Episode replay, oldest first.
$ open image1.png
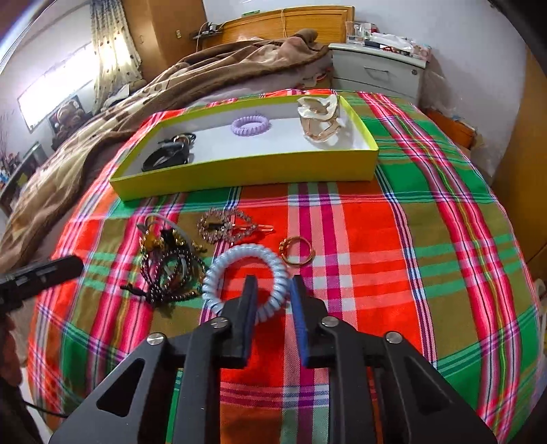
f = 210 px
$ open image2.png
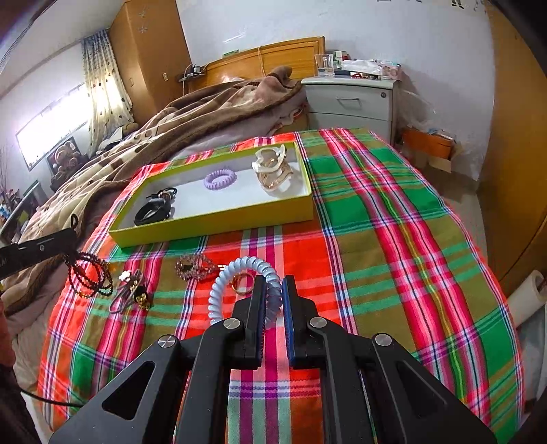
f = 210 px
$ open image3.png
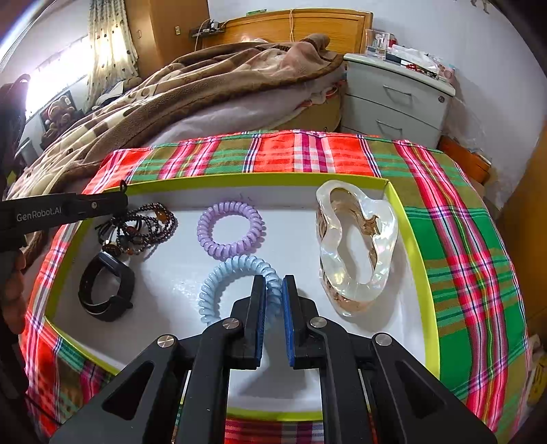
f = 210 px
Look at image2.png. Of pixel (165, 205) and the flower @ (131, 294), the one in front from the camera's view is the flower @ (131, 294).
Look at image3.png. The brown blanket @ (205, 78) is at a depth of 42.2 centimeters.
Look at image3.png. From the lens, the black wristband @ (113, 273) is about 13.1 centimeters away.
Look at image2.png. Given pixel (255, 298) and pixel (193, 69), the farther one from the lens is pixel (193, 69).
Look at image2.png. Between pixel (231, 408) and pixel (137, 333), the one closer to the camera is pixel (231, 408).
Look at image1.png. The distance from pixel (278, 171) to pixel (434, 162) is 18.3 centimeters.
